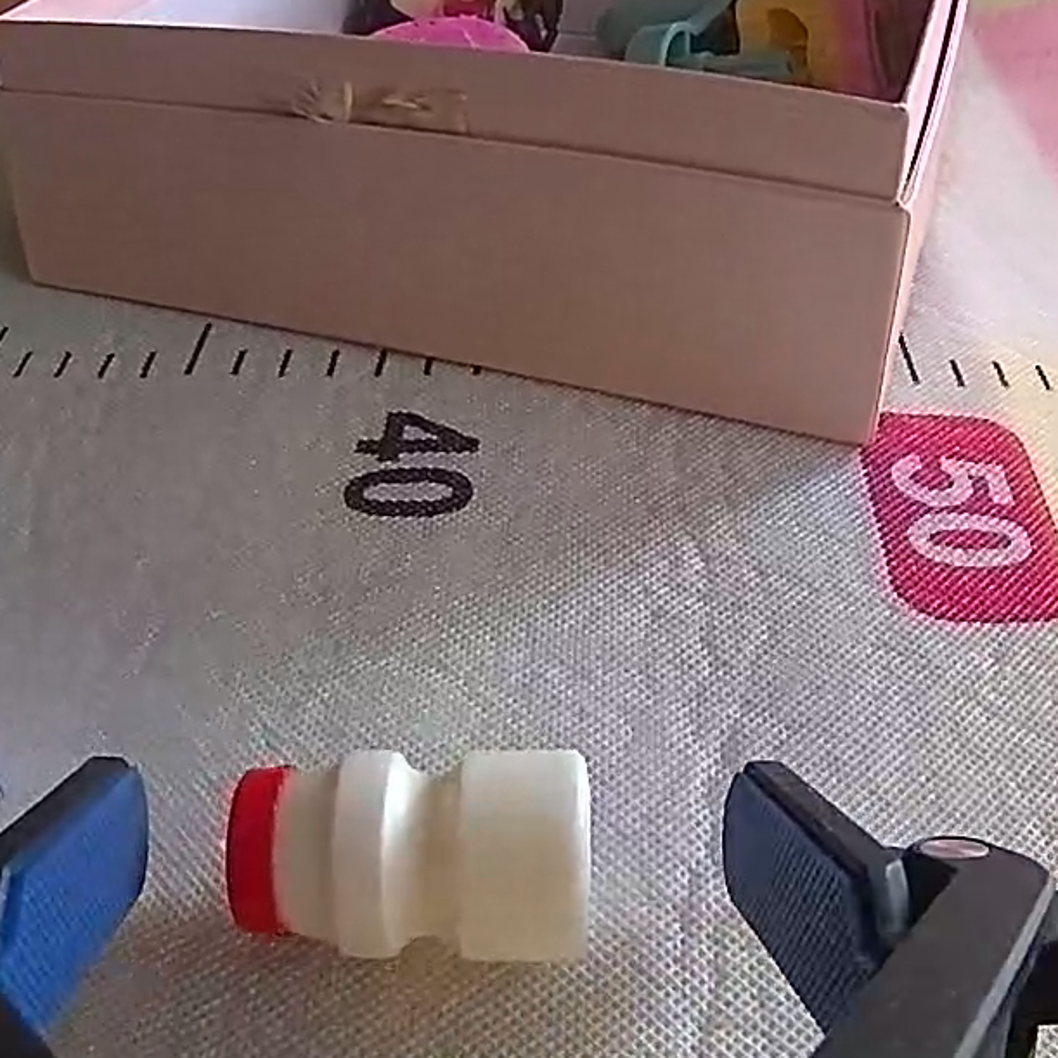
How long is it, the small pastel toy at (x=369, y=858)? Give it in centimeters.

4.3 cm.

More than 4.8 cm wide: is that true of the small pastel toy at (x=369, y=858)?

No.

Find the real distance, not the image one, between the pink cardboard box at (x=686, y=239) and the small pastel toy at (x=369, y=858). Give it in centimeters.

12.8 cm.

